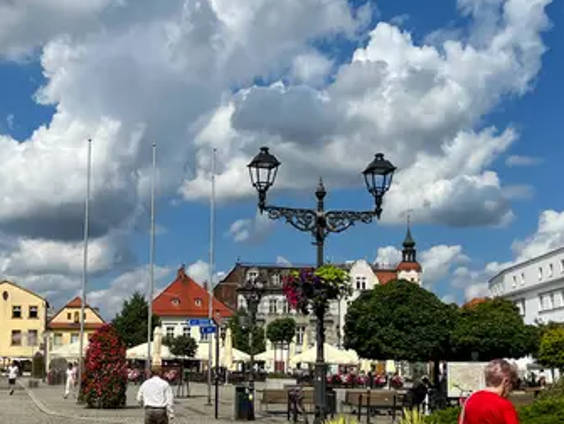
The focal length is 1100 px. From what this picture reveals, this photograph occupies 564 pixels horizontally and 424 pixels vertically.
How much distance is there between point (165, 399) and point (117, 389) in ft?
60.7

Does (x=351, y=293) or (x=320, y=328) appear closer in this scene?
(x=320, y=328)

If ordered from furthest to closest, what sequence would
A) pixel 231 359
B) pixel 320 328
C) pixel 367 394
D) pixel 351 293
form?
pixel 231 359
pixel 367 394
pixel 351 293
pixel 320 328

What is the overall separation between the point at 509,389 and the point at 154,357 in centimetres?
4892

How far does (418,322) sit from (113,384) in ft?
113

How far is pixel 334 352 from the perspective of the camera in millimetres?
50716

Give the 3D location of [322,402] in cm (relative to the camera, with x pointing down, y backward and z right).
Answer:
(311, -1793, 65)

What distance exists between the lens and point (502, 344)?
74.4 meters

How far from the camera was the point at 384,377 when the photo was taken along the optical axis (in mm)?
67835

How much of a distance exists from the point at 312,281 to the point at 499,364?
1152 cm

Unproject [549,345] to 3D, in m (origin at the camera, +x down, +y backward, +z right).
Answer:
(8.66, -72.00, 17.28)

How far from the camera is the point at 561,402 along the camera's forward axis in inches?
560

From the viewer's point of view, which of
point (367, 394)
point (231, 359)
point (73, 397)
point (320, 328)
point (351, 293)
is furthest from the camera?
point (231, 359)

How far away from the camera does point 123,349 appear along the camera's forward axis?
3671cm

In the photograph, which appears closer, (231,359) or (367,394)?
(367,394)

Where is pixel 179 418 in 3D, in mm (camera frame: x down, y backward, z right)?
(5904, -31286, -2940)

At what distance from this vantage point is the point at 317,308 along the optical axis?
20.1 meters

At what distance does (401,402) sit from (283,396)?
3.79m

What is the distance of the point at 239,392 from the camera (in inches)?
1186

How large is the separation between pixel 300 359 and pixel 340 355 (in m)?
2.11

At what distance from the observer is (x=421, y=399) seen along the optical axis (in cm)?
3303

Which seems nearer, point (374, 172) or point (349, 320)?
point (374, 172)

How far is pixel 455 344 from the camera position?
70.9 metres
